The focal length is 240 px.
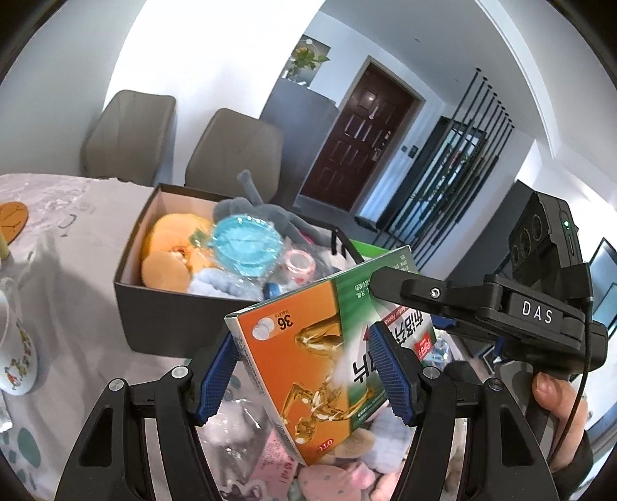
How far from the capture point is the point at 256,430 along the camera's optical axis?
205mm

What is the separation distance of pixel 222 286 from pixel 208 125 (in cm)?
103.0

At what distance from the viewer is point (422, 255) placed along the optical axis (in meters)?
2.58

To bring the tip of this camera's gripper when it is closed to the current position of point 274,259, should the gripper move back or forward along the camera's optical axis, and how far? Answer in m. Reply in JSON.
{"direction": "forward", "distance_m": 0.120}

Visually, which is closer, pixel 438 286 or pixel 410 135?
pixel 438 286

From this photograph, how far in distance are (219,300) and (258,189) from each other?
1040 millimetres

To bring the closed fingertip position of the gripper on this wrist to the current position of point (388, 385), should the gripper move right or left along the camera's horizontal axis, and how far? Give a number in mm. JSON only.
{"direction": "right", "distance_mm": 32}

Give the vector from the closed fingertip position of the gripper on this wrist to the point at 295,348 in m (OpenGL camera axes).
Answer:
(-0.005, -0.002, 0.032)

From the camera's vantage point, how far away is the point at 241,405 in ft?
0.72

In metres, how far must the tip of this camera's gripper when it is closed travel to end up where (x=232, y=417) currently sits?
0.15

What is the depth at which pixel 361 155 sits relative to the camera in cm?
294.7

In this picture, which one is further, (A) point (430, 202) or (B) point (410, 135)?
(B) point (410, 135)

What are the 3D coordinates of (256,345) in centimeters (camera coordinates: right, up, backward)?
(-2.0, -3.2, -8.9)

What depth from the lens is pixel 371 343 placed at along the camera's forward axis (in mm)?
104

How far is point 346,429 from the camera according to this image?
109 mm

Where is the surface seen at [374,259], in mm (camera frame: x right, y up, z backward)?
(40, 2, -137)

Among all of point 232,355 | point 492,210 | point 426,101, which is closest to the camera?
point 232,355

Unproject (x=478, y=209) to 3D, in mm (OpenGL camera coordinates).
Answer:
(1891, 593, -2066)

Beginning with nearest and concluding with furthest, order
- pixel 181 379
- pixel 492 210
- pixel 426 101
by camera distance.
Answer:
1. pixel 181 379
2. pixel 492 210
3. pixel 426 101

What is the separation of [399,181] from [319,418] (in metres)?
3.59

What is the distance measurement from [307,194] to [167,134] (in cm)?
235.8

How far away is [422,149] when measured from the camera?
286.7 centimetres

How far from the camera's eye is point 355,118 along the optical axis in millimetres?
2563

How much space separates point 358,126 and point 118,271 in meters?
3.17

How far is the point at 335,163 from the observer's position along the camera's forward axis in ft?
9.67

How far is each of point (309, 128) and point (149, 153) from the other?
826mm
